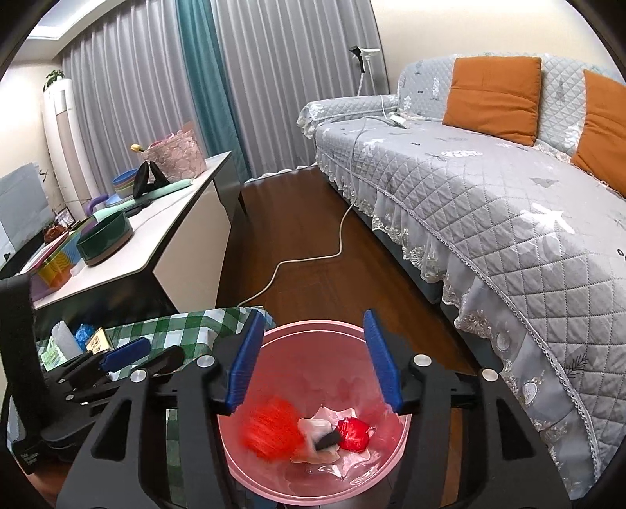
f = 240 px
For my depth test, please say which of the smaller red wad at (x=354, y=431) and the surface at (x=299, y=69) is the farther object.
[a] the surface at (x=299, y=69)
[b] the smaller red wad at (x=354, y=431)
a
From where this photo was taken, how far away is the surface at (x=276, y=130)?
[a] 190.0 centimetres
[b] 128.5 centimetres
a
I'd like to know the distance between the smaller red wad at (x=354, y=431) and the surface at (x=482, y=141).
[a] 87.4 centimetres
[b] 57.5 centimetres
a
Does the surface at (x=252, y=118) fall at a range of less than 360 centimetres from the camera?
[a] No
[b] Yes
b
